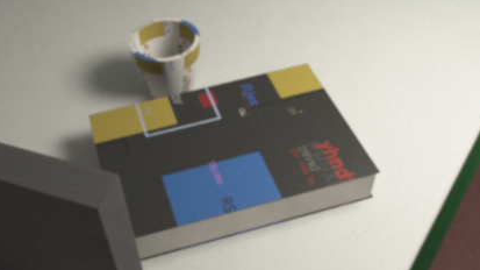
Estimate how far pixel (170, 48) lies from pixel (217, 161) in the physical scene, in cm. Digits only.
18
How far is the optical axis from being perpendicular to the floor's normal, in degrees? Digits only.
46
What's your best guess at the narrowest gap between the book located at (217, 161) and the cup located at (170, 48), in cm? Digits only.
2
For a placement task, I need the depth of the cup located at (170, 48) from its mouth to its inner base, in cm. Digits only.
5
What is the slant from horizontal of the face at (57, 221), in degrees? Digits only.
90
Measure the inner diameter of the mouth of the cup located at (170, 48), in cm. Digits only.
6
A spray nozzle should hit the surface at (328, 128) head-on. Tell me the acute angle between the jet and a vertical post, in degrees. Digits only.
0
